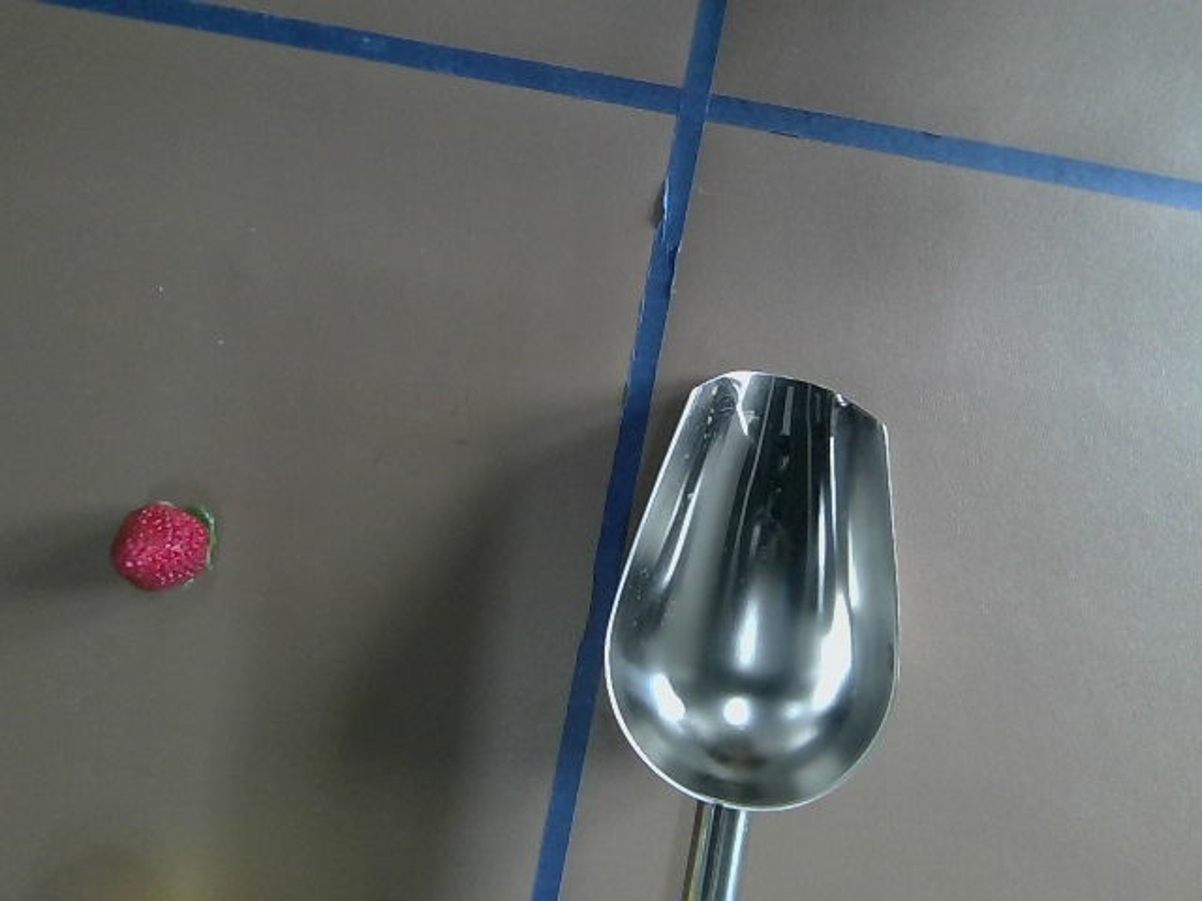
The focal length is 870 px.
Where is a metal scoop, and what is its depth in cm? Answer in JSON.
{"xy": [759, 601], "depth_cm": 30.0}
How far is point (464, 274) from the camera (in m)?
0.321
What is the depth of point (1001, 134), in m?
0.317
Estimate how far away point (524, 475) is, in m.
0.325
